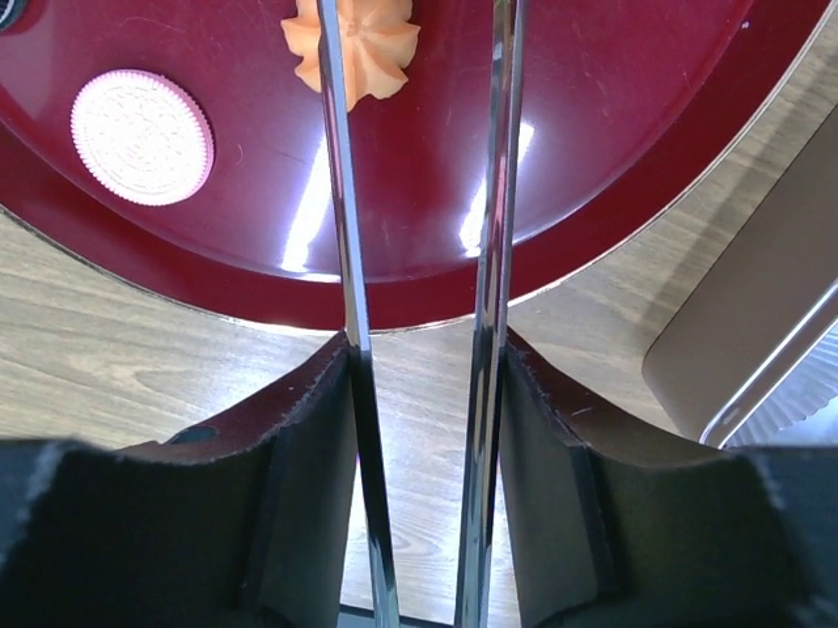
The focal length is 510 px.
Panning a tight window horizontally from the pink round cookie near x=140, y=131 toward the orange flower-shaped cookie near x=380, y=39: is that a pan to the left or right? right
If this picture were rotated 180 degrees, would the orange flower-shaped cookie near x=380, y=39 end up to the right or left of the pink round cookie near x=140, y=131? left
